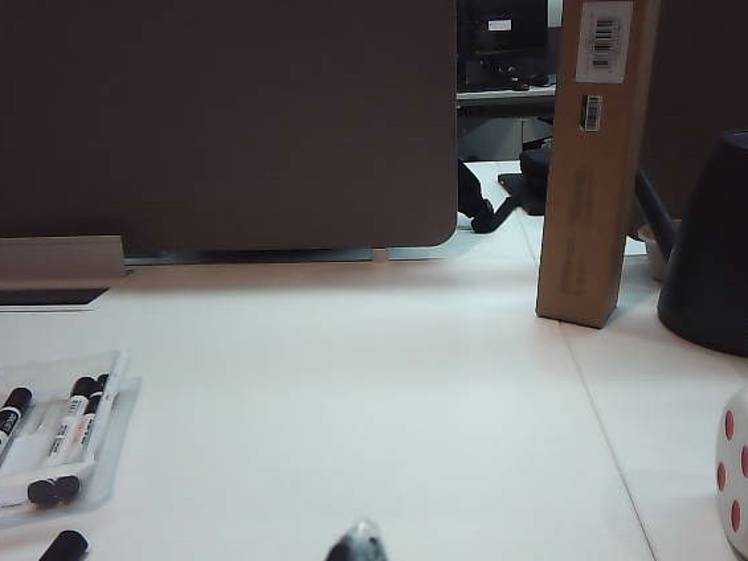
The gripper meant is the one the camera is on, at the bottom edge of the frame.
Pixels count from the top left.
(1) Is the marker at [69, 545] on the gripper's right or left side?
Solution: left
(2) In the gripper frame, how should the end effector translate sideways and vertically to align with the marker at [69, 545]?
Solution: 0.182 metres to the left / 0.198 metres down.
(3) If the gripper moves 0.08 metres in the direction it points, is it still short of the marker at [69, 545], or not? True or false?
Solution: True.
